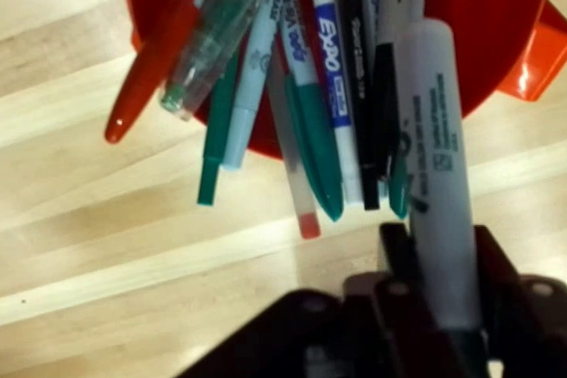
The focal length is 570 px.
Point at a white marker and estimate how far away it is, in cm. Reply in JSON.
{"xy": [425, 46], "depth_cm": 16.4}
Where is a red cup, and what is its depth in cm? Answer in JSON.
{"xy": [515, 36], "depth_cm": 20.7}
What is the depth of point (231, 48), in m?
0.208
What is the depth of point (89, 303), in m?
0.398
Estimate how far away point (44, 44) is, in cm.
26.9
